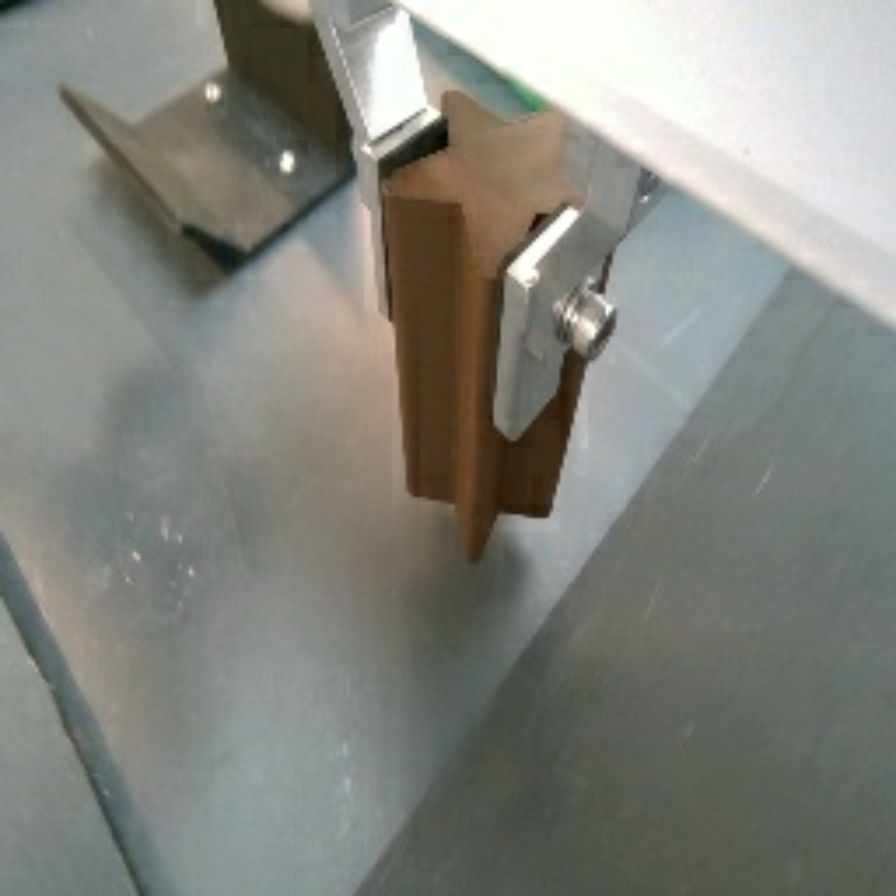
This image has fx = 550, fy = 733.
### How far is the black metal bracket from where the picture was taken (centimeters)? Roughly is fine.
I'd say 32 cm.

